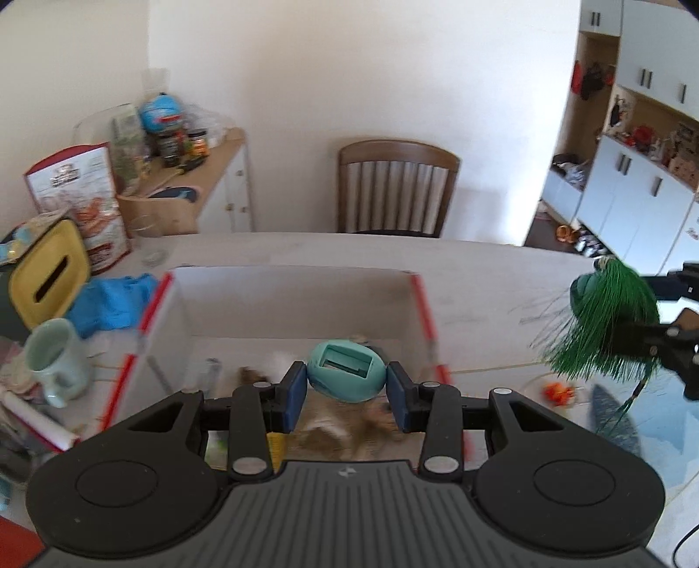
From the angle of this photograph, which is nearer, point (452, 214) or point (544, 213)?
point (452, 214)

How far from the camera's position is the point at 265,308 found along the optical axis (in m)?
0.38

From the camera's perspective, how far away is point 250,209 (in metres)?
1.24

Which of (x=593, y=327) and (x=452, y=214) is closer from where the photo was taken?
(x=593, y=327)

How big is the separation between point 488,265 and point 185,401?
58.5 centimetres

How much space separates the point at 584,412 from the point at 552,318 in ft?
0.61

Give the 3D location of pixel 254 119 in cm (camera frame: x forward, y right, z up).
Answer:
(101.4, -32.3, 60.8)

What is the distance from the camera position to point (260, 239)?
1.922ft

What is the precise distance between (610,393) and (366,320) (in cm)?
39.7

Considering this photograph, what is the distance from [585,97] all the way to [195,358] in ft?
11.49

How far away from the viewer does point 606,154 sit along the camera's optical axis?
1785mm

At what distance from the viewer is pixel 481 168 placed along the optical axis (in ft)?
4.01

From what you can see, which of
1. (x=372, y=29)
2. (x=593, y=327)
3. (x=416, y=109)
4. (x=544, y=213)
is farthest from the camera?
(x=544, y=213)

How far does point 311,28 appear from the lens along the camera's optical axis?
2.676 feet

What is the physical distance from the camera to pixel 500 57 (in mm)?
895

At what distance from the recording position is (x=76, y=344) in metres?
0.29

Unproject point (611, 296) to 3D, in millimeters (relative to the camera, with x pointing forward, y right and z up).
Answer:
(129, 137, -3)
